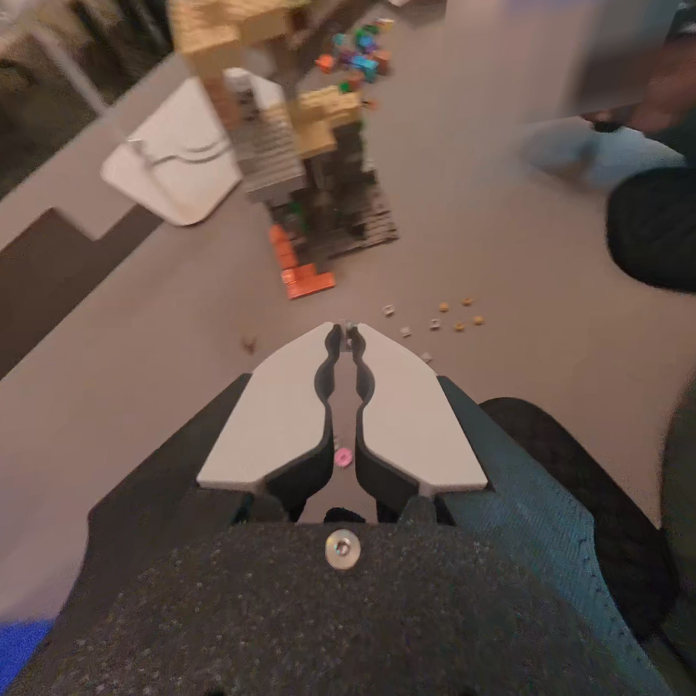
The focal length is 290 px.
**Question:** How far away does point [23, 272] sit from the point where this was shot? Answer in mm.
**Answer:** 339 mm

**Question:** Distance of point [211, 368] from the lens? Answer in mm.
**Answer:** 293 mm

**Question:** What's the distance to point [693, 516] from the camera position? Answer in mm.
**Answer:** 217 mm

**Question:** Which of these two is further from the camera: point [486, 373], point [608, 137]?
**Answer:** Point [608, 137]

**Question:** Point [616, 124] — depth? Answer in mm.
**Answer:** 287 mm

